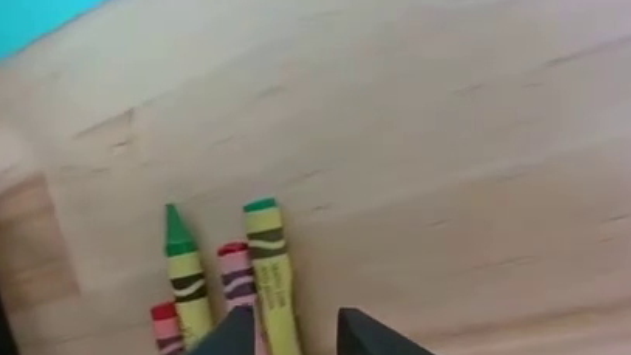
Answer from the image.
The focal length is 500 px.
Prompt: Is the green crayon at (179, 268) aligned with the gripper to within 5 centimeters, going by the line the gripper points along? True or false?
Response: true

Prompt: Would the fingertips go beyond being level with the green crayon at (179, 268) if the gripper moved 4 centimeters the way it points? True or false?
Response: true

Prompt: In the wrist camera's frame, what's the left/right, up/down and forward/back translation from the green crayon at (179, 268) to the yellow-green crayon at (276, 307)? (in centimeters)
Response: 2.5 to the right, 0.9 down, 1.0 back

